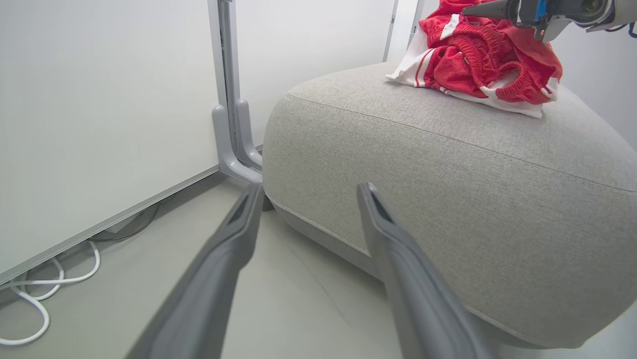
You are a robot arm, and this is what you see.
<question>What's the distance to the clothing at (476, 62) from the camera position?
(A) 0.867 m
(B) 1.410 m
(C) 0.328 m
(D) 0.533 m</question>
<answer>C</answer>
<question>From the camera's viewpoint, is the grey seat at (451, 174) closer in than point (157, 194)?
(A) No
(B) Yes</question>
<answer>B</answer>
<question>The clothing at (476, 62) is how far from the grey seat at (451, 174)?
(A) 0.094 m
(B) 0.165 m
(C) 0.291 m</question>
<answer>B</answer>
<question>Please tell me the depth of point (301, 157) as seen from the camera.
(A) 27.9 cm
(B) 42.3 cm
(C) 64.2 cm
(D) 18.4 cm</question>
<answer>B</answer>
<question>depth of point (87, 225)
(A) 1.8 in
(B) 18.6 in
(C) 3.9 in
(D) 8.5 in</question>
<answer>B</answer>
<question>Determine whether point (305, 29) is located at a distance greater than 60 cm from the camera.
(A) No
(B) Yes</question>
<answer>B</answer>
